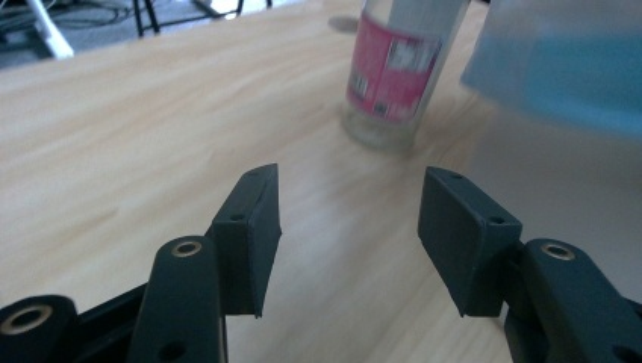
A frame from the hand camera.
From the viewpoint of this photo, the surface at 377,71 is 211 millimetres away.
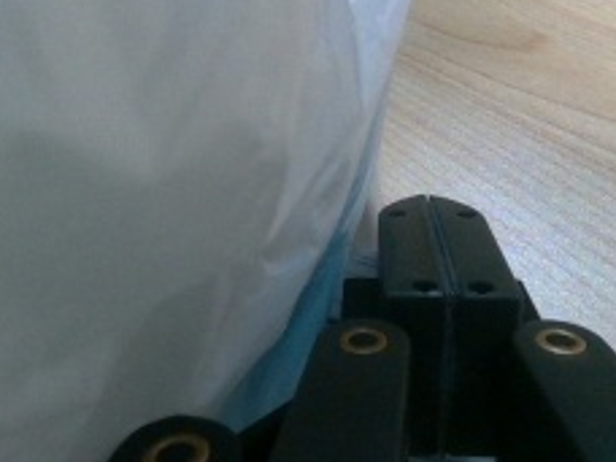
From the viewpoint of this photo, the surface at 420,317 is 77 millimetres away.
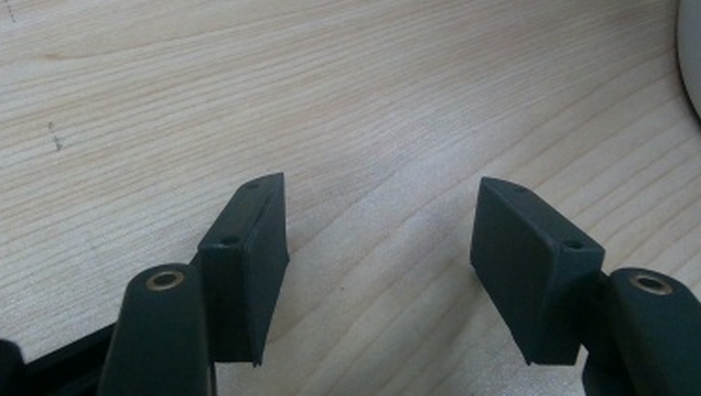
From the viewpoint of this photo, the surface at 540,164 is 132 millimetres away.
